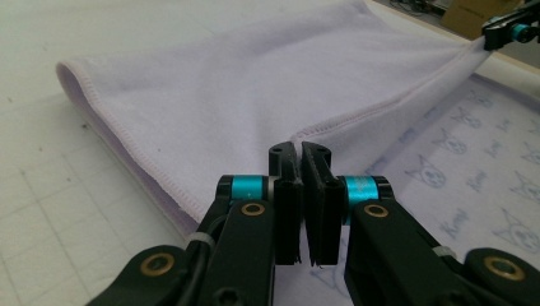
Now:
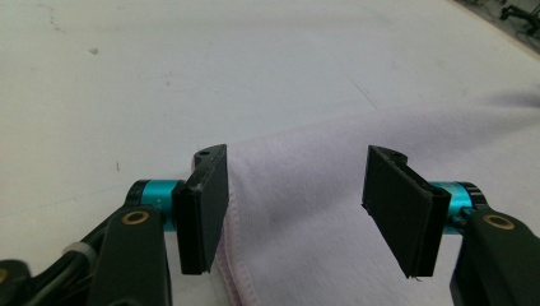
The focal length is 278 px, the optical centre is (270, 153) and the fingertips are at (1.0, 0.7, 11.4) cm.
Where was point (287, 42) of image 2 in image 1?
[150, 13]
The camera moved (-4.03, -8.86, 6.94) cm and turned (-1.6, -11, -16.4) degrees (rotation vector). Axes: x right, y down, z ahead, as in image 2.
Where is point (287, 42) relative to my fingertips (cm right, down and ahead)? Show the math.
In image 1: (150, 13)
Lens distortion: small
With the camera's turn undone = (150, 13) rotated by (1.6, 11, 16.4) degrees = (250, -10)
Parallax in y = -10 − 42 = -52 px
Pixels from centre = -10 − 153 = -163 px
Depth = (focal length × move down − pixels from centre × move ahead) / parallax = (278 × (-8.86) − (-163) × 6.94) / (-52) = (-2463.08 − (-1131.22)) / (-52) = -1331.86 / (-52) = 25.6 cm
Right of the camera = (x − centre x) × depth / focal length = (287 − 270) × 25.6 / 278 = 1.6 cm
Down from the camera = (y − centre y) × depth / focal length = (42 − 153) × 25.6 / 278 = -10.2 cm
From the fingertips = (right, down, depth) − fingertips = (1.6, -10.2, 25.6) − (1.0, 0.7, 11.4) = (0.6, -10.9, 14.2) cm
Would closing now pinch that exact spot? no
